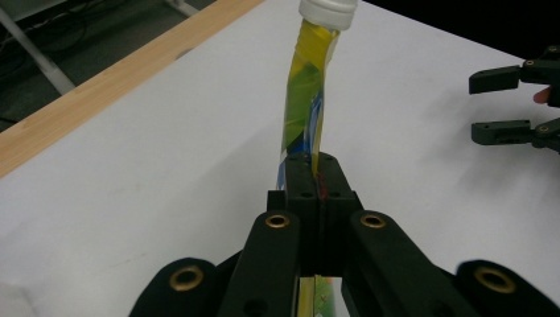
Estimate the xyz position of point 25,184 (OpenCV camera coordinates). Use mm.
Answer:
(-263, 26, 294)

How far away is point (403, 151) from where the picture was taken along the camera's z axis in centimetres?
29.5

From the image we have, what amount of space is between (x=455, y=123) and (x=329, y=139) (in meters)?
0.14

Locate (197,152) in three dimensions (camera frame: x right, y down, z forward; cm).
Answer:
(-8.8, -0.7, 30.6)

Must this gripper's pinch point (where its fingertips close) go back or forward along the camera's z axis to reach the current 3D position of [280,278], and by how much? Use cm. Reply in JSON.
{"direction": "back", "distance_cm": 5.9}

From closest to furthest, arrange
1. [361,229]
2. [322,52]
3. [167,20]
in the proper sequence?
[361,229]
[322,52]
[167,20]

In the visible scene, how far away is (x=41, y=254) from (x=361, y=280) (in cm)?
30.5

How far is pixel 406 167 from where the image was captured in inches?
11.25

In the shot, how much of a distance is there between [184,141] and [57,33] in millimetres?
1733

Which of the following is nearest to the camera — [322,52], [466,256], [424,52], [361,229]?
[361,229]

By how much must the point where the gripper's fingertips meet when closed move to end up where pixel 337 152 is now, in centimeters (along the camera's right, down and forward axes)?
(5.0, -1.4, 18.5)

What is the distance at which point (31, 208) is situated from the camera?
28.0 centimetres

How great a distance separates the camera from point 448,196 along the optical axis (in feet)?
0.88

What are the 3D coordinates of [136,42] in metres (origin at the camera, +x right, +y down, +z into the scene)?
(-0.728, -0.588, 1.444)

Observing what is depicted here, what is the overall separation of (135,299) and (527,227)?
341mm

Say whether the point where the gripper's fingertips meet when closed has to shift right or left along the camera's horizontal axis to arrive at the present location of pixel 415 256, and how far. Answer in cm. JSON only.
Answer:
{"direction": "right", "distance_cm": 1.9}

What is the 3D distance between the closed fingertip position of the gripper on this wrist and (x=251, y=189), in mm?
173

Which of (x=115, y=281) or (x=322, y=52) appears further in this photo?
(x=115, y=281)

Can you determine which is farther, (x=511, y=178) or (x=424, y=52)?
(x=424, y=52)

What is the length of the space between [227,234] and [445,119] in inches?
10.29

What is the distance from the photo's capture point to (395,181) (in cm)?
27.8

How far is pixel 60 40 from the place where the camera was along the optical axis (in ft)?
4.86

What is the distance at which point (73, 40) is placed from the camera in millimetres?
1477

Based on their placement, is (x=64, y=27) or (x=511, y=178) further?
(x=64, y=27)

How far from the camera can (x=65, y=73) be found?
1.34m

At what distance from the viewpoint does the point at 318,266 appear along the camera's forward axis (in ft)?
0.27

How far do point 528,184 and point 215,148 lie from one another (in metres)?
0.31
